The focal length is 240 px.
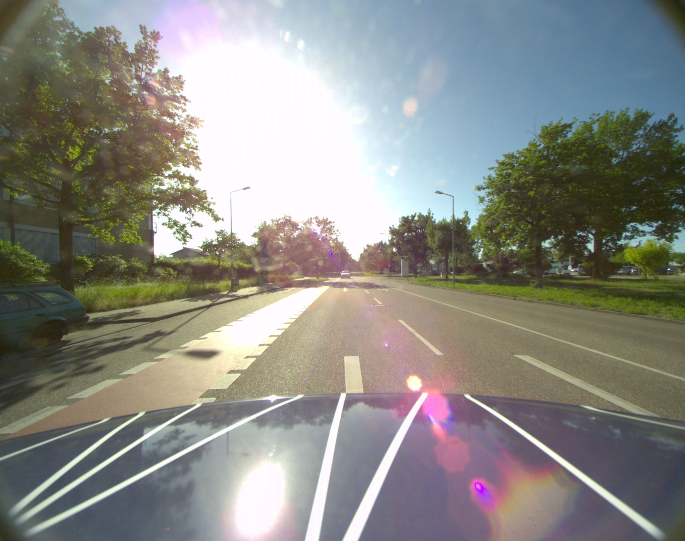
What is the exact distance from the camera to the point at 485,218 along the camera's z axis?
1626 centimetres

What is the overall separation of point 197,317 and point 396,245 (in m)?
33.4

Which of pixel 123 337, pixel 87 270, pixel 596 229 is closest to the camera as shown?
pixel 123 337

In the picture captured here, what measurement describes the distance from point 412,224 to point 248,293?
28.9 meters

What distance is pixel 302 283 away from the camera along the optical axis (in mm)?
31306

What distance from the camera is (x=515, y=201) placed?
530 inches

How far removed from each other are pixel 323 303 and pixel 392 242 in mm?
29077

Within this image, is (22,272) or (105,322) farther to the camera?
(22,272)

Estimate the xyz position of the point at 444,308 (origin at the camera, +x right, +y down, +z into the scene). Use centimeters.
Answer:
(443, 154, 1064)

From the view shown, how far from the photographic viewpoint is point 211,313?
1036cm

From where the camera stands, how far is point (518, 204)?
12877mm

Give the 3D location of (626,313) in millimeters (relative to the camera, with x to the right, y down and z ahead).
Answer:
(9991, 1431, 8513)

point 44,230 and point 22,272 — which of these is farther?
point 44,230

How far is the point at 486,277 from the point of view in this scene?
3367 cm

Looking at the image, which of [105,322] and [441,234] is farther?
[441,234]

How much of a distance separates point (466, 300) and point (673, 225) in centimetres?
1674

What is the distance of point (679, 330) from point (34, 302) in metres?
16.8

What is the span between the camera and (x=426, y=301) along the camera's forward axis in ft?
42.5

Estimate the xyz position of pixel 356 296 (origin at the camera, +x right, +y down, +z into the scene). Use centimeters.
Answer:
(78, 148, 1513)

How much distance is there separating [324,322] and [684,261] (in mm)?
22798

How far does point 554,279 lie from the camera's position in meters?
24.4

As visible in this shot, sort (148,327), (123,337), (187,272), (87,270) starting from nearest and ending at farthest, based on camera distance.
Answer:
(123,337) < (148,327) < (87,270) < (187,272)

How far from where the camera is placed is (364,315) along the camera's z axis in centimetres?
886
